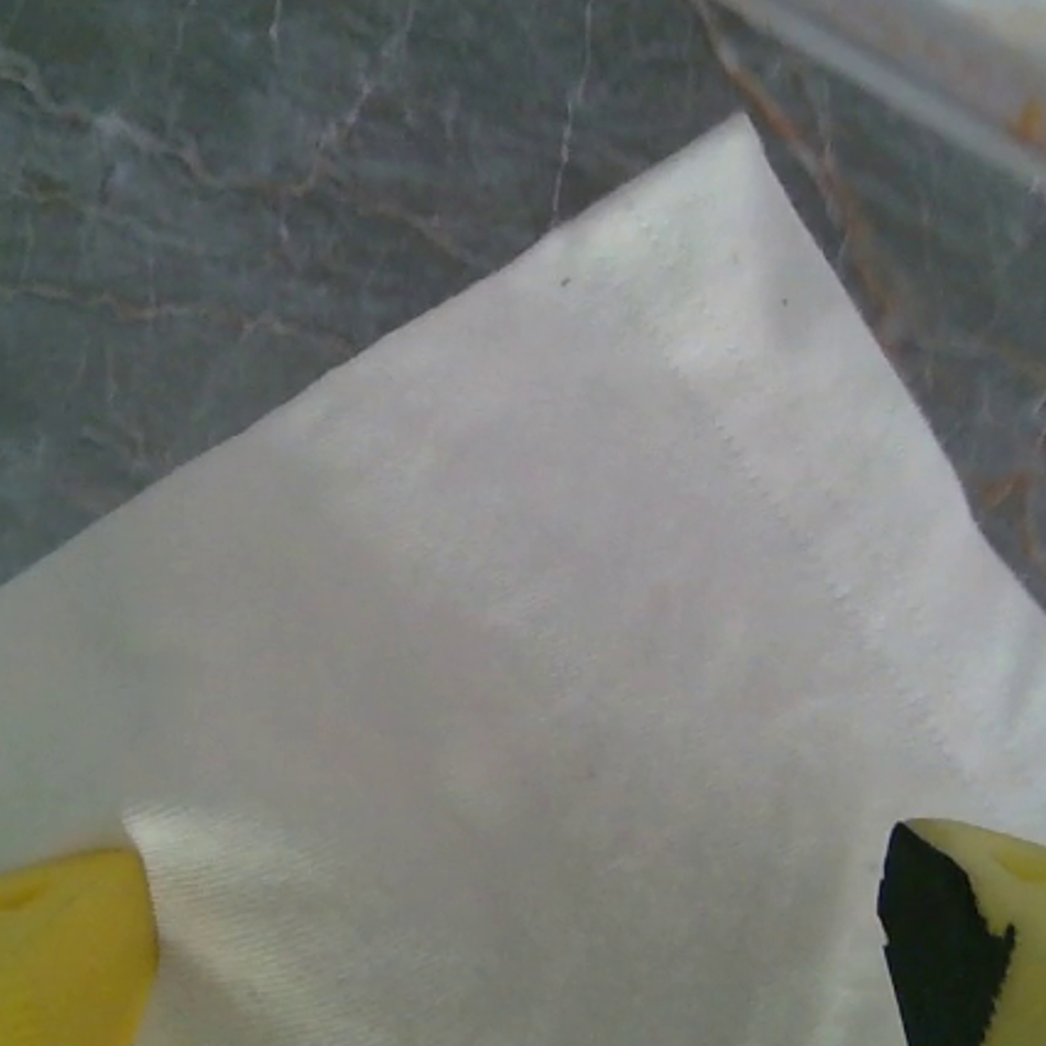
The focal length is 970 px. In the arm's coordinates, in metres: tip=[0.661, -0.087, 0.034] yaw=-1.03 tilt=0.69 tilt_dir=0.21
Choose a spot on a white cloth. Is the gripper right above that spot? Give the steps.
White cloth: pixel (508, 699)
Spot straight below the gripper: (484, 855)
Offset right in the image: about 0.003 m
Offset up in the image: about 0.017 m
Image right, in the arm's axes = (cos(yaw), sin(yaw)) = (cos(-1.03), sin(-1.03)) = (0.515, -0.857)
Image up, in the arm's axes = (-sin(yaw), cos(yaw)) = (0.857, 0.515)
Move = offset right * image right + offset up * image up = 0.003 * (0.515, -0.857) + 0.017 * (0.857, 0.515) = (0.016, 0.006) m
Target = tip + move = (0.661, -0.087) + (0.016, 0.006) = (0.677, -0.081) m
Distance to move = sqrt(0.016^2 + 0.006^2) = 0.017 m
Lined up (within 0.02 m)? 0.017 < 0.02, so yes
